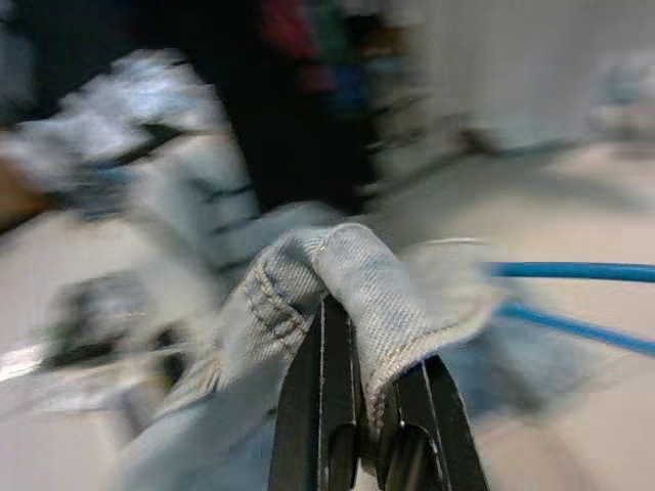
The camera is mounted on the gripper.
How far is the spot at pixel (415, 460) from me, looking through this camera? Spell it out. Sixty-six millimetres
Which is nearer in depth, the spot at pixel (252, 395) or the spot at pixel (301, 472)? The spot at pixel (301, 472)
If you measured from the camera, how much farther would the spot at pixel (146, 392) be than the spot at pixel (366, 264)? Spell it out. Eight hundred thirty millimetres
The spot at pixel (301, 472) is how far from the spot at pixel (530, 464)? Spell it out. Eight hundred eighty-five millimetres
